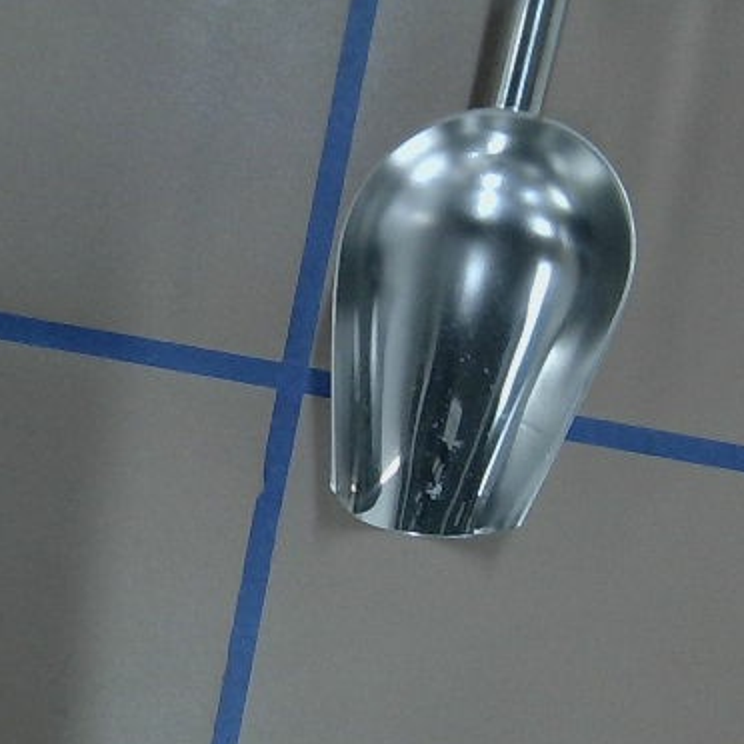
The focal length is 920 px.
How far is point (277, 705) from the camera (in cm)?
34.5
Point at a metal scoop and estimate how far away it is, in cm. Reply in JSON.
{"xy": [479, 323], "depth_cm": 30.3}
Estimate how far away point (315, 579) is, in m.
0.342
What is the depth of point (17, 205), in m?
0.332
